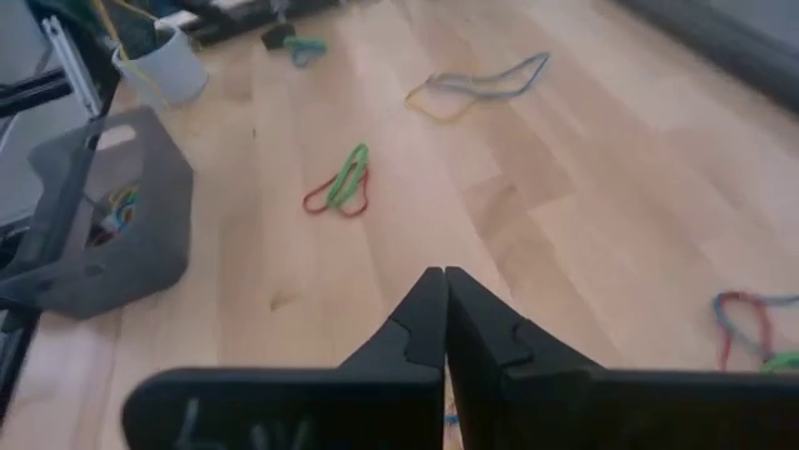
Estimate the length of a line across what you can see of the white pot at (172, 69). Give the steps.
True size ~ 9.1 cm
Edges: (133, 85), (192, 52)
Size in pixels = sqrt((192 - 133)**2 + (85 - 52)**2) = 68 px
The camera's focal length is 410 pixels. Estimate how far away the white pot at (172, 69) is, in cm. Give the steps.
Depth = focal length * true size / size in pixels = 410 * 9.1 / 68 = 54.9 cm
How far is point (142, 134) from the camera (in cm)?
44.1
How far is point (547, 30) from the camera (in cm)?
50.2
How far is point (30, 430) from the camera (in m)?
0.316
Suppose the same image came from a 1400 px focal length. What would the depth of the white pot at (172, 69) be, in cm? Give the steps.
Depth = focal length * true size / size in pixels = 1400 * 9.1 / 68 = 187.4 cm
